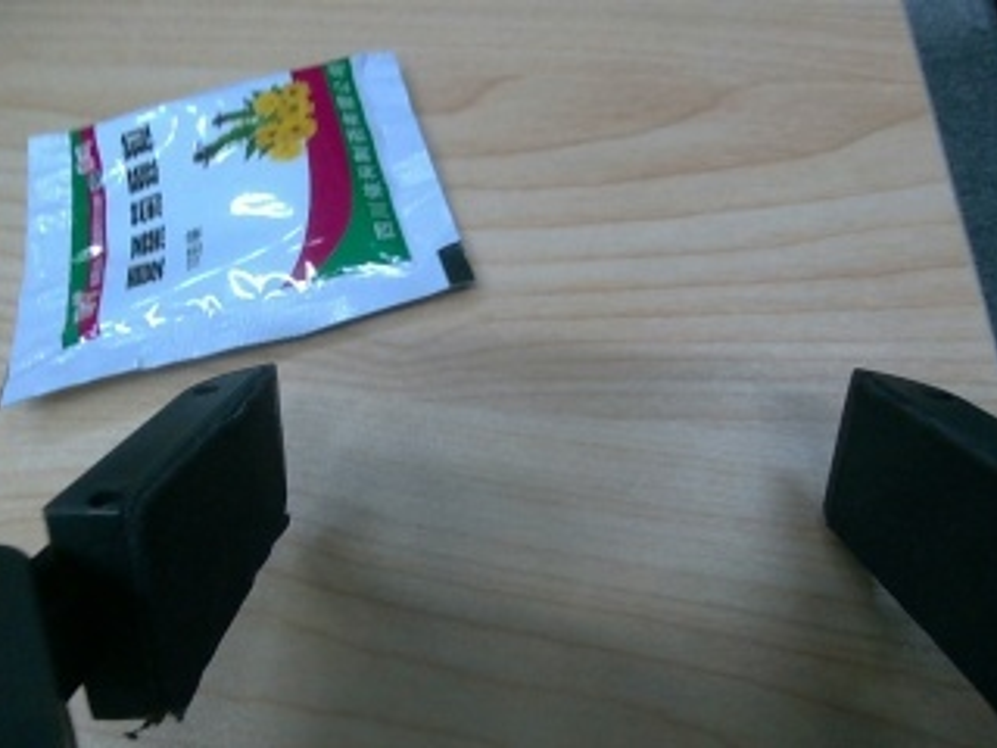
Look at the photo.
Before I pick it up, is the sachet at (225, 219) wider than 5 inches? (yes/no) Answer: no
